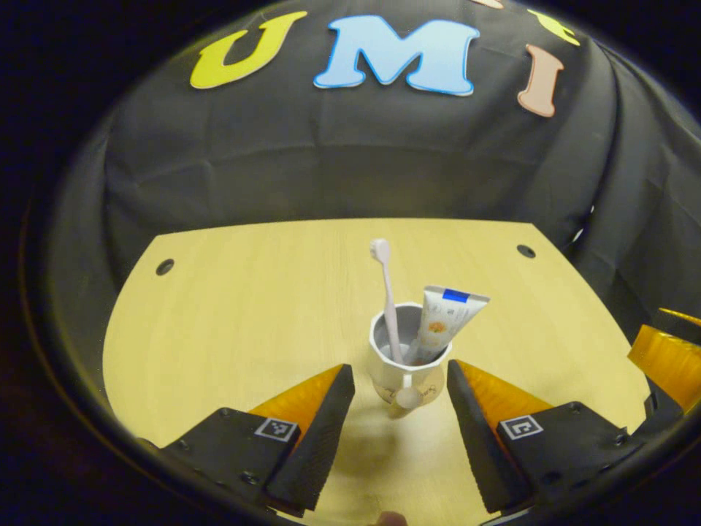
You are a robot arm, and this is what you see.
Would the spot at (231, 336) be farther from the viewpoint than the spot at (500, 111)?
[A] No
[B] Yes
A

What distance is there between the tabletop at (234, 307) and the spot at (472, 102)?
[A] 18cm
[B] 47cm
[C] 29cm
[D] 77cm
D

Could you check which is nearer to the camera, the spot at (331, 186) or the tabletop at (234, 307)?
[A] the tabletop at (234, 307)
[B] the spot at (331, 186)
A

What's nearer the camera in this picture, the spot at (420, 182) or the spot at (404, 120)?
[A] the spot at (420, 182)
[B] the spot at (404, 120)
B

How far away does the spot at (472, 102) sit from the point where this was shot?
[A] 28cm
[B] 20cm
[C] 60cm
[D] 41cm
D

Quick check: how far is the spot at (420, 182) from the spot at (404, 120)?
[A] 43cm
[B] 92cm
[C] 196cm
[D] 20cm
D

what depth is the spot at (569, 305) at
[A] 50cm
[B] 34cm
B

